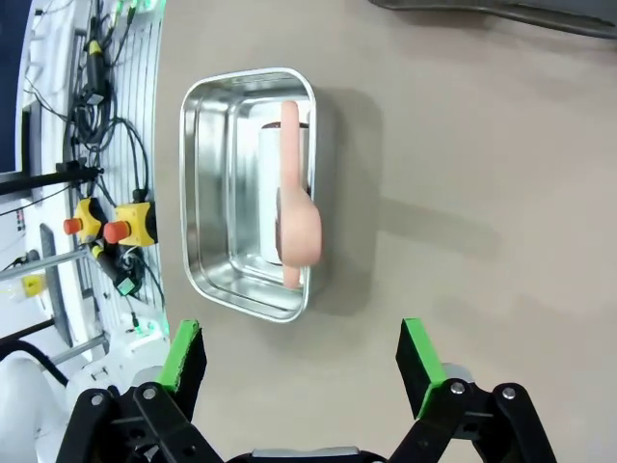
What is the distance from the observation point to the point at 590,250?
18.7 centimetres

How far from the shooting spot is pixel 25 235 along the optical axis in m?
1.054

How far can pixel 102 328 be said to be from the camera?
88.6 centimetres

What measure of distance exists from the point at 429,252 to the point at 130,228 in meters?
0.537

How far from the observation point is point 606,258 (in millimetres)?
181

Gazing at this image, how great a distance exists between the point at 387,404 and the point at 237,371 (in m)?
0.180

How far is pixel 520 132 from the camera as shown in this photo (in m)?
0.199

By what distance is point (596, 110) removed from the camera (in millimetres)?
167

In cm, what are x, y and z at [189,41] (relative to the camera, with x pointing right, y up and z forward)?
(-13.0, 21.2, 32.2)

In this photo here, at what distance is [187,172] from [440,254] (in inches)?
8.43

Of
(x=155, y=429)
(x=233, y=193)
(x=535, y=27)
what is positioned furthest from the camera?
(x=233, y=193)

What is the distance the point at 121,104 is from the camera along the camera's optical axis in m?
0.627

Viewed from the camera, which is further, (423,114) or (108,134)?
(108,134)

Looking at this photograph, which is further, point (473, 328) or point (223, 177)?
point (223, 177)

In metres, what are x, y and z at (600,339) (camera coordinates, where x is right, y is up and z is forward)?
(0.218, -0.075, 0.190)

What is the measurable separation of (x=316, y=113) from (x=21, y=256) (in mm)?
1582

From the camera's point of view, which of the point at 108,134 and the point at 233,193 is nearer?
the point at 233,193

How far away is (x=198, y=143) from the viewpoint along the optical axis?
285mm

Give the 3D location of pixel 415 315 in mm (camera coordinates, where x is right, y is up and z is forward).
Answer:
(83, -61, 265)

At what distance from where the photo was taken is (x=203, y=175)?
299 millimetres

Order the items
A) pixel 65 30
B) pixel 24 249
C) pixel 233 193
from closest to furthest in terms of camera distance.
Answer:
pixel 233 193, pixel 65 30, pixel 24 249

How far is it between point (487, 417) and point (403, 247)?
0.180m

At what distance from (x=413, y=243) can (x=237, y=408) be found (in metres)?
0.308
